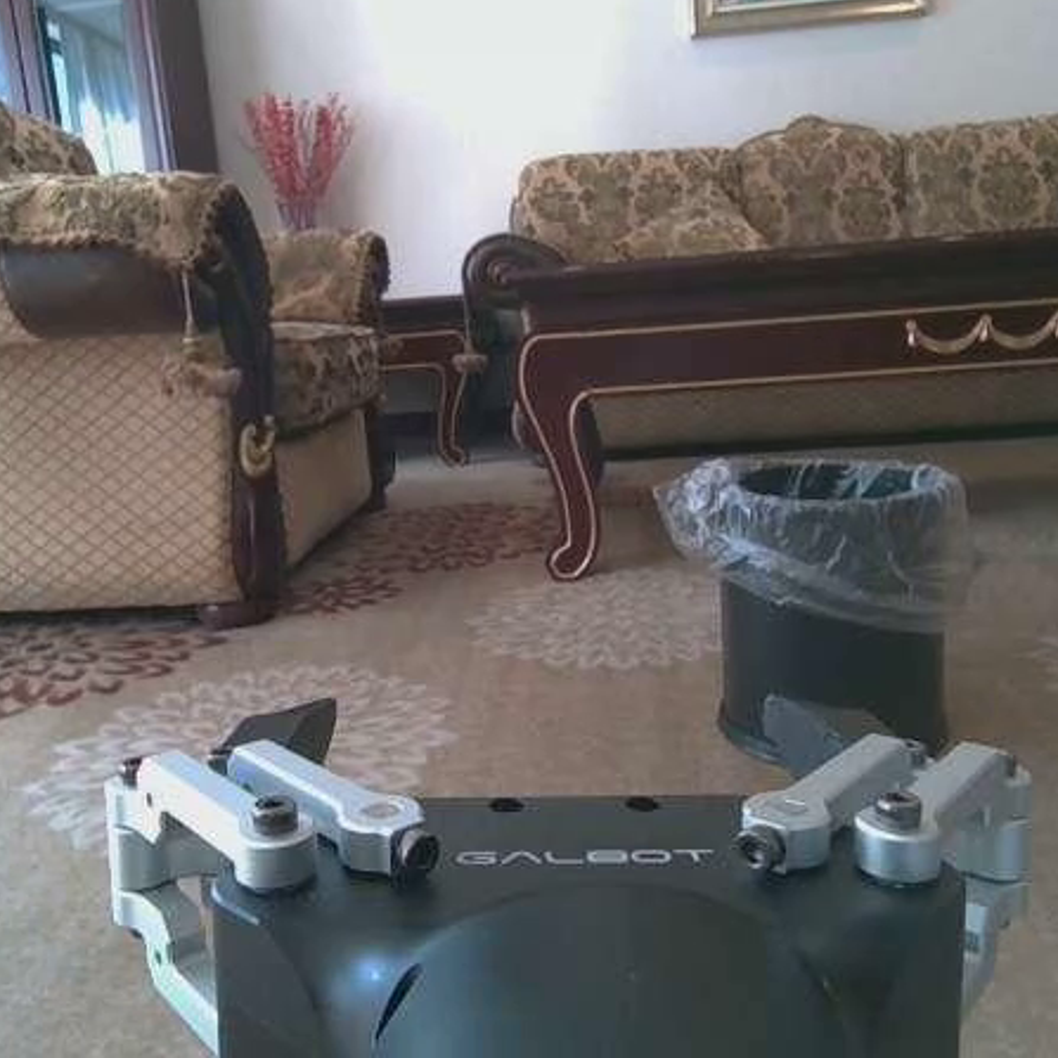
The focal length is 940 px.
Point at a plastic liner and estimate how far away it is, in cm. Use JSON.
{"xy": [862, 543], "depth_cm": 83.0}
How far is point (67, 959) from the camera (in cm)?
69.1
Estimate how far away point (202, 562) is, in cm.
138.1
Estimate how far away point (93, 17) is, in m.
3.127
